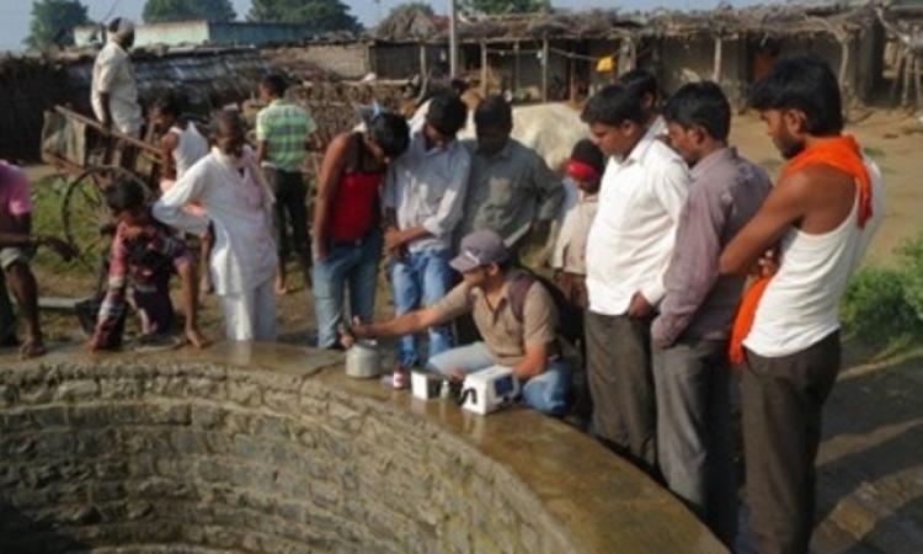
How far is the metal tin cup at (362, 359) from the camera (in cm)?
444.5
